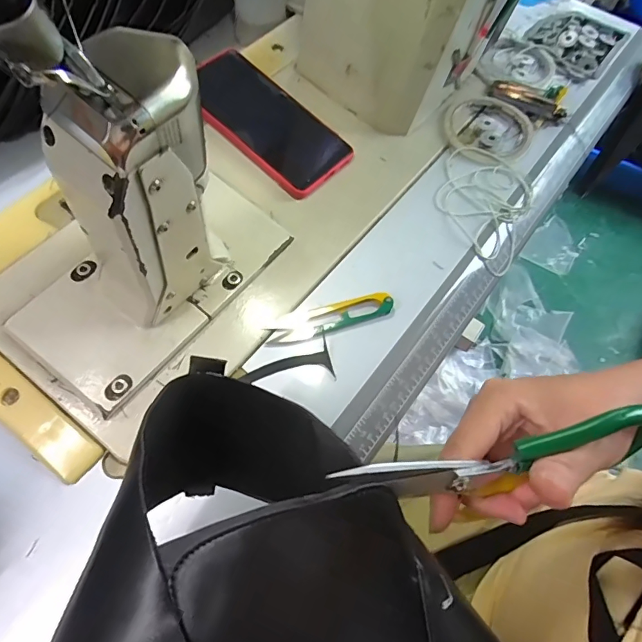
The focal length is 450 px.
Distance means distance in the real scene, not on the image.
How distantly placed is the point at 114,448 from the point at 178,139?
0.673 ft

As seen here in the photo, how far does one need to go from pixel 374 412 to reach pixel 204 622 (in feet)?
0.657

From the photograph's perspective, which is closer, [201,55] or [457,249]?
[457,249]

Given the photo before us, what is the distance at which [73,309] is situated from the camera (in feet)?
1.053

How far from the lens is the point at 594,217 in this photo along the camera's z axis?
1.384 m

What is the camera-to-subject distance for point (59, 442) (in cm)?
29.7

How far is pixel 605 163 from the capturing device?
621 mm

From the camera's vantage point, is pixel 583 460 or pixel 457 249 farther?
pixel 457 249

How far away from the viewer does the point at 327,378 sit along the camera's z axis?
0.334m

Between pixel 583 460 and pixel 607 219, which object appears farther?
pixel 607 219

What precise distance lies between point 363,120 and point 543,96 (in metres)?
0.203

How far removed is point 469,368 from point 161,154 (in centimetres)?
106.7

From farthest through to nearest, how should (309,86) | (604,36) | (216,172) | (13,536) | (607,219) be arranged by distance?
(607,219)
(604,36)
(309,86)
(216,172)
(13,536)

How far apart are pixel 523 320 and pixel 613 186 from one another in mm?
485

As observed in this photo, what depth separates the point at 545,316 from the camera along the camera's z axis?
4.129ft

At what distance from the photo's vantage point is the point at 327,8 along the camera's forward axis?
1.256 feet

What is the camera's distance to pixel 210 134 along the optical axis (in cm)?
41.3

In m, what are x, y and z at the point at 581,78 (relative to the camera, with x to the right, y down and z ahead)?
(0.293, -0.273, 0.505)

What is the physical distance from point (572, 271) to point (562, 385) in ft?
4.136

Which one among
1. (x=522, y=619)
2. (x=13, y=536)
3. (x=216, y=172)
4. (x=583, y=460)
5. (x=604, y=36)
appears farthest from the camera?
(x=604, y=36)

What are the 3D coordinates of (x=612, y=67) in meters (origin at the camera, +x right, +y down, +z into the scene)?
(0.338, -0.294, 0.520)

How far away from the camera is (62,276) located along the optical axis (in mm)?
328

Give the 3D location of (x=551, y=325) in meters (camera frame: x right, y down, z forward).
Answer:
(0.642, 0.013, 1.248)
